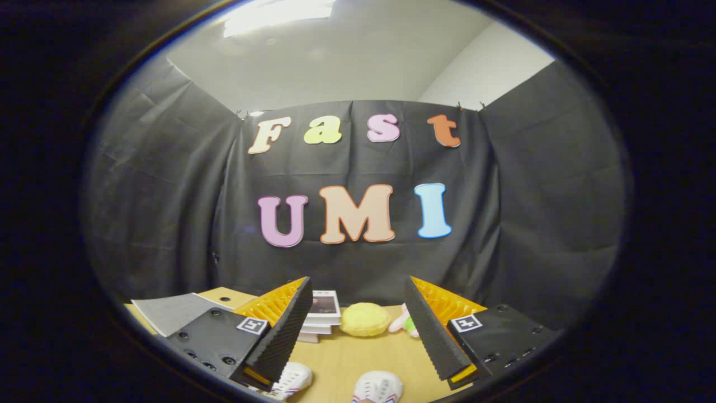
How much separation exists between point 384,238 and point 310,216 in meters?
0.397

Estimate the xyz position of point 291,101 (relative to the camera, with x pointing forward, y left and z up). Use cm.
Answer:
(187.7, 93.9, 161.6)

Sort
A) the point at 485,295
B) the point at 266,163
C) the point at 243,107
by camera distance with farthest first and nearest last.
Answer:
the point at 243,107 → the point at 266,163 → the point at 485,295

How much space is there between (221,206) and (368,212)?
0.921m

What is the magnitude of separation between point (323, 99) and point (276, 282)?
2.404 metres

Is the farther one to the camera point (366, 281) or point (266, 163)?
point (266, 163)

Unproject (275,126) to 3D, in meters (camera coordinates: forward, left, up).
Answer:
(1.047, 0.603, 0.648)

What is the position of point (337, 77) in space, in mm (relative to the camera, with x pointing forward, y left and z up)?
(1631, 300, 1792)

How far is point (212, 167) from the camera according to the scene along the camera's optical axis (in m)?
0.855

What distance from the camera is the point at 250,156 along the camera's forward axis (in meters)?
1.010

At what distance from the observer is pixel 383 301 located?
809 millimetres

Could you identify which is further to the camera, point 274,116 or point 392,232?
point 274,116

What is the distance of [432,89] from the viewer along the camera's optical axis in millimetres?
1697

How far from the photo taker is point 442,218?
2.820ft

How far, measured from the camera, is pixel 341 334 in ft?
1.479

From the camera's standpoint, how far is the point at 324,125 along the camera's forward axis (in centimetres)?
100.9

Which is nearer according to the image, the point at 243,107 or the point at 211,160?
the point at 211,160

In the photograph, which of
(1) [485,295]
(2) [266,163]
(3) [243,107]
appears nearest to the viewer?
(1) [485,295]

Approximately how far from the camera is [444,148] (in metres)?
0.931

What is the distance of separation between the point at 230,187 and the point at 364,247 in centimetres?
93.0

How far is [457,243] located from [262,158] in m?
1.260

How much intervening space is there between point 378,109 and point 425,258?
1031 millimetres

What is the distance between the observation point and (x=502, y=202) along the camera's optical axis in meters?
0.807
